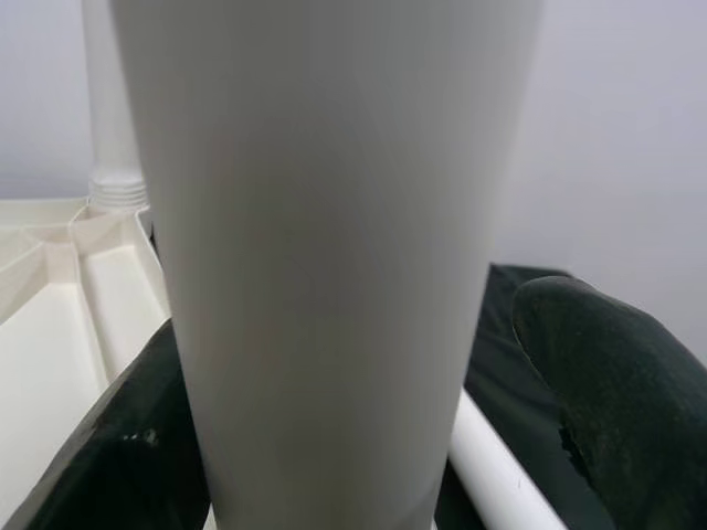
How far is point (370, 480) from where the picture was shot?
2.43 inches

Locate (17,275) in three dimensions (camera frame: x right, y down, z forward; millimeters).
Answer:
(-216, 11, 284)

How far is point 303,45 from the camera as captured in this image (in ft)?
0.141

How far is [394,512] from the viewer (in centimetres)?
6.5

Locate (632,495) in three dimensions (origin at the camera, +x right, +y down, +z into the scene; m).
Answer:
(0.038, 0.032, 0.061)

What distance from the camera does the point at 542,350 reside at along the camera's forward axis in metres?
0.082

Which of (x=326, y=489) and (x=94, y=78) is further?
(x=94, y=78)

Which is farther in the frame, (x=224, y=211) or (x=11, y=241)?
(x=11, y=241)

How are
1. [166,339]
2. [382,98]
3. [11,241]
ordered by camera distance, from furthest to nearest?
[11,241] → [166,339] → [382,98]

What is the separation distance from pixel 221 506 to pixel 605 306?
2.71 inches

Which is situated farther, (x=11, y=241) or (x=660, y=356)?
(x=11, y=241)

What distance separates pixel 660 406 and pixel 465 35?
0.055 meters

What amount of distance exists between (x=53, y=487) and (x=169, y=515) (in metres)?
0.015

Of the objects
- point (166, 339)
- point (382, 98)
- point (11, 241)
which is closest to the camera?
point (382, 98)

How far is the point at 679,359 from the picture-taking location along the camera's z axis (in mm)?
64

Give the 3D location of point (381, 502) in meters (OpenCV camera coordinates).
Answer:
(0.004, 0.035, 0.064)

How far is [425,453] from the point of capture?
0.212 feet

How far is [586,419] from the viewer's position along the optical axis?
2.70 inches

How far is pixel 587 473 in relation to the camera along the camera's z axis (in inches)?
2.73

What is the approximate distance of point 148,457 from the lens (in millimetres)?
57

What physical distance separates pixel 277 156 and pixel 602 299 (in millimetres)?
62
